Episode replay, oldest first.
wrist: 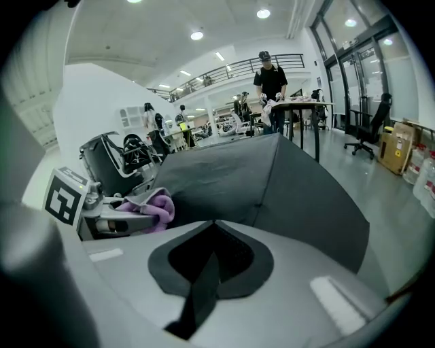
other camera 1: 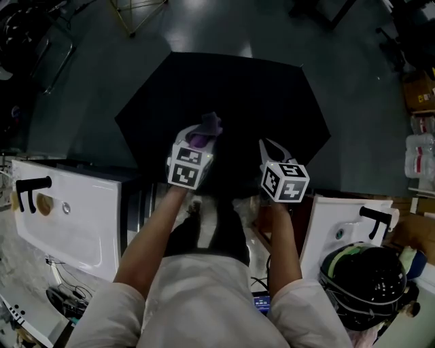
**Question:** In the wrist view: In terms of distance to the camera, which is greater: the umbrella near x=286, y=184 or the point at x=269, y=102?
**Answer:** The point at x=269, y=102

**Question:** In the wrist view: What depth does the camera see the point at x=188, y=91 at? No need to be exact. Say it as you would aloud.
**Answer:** Five hundred sixteen centimetres

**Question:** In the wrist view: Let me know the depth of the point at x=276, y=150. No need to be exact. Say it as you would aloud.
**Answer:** Nineteen centimetres

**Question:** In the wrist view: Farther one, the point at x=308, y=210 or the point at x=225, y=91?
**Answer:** The point at x=225, y=91

